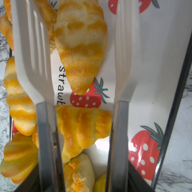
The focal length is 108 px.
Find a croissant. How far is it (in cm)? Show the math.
Pixel: (81, 44)
Edges: (55, 47), (105, 47)
Span in pixels = 105 - 55 = 50 px
Physical span: about 6.2 cm
Depth = focal length * physical span / span in pixels = 108 * 6.2 / 50 = 13.4 cm
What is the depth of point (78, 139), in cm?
14.1
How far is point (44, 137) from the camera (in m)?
0.062
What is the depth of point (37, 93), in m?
0.064
